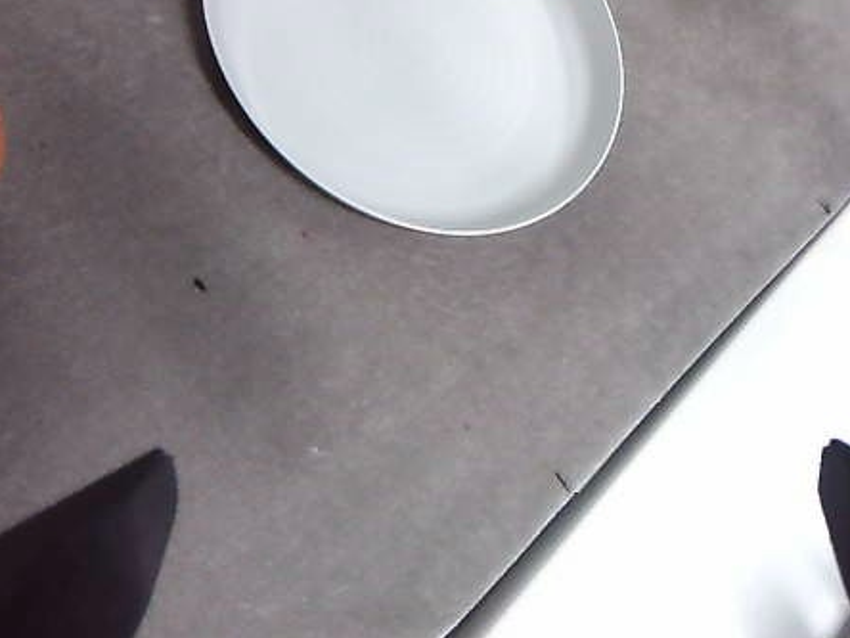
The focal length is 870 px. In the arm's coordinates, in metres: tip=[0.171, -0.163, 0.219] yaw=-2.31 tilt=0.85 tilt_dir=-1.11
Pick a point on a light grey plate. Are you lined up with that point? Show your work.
Light grey plate: pixel (412, 29)
Going straight down, the gripper lands at: (278, 571)
Gap right in the picture ≈ 0.033 m
Gap up in the picture ≈ 0.222 m
Picture right, in the arm's axes = (cos(yaw), sin(yaw)) = (cos(-2.31), sin(-2.31)) = (-0.674, -0.739)
Picture up, in the arm's axes = (-sin(yaw), cos(yaw)) = (0.739, -0.674)
Move = gap right · picture right + gap up · picture up = 0.033 · (-0.674, -0.739) + 0.222 · (0.739, -0.674) = (0.142, -0.174) m
Goal = tip + move = (0.171, -0.163) + (0.142, -0.174) = (0.313, -0.337) m
Length of the move = √(0.142² + (-0.174)²) = 0.225 m
Lined up (within 0.02 m)? 0.225 ≥ 0.02, so no
